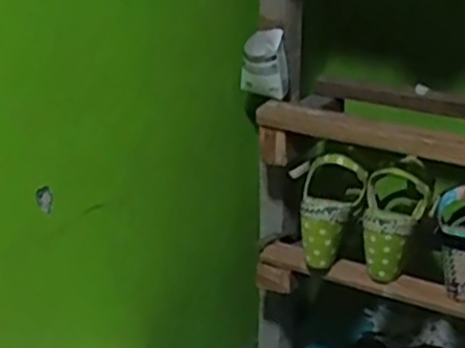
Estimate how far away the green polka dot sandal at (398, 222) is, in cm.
90.6
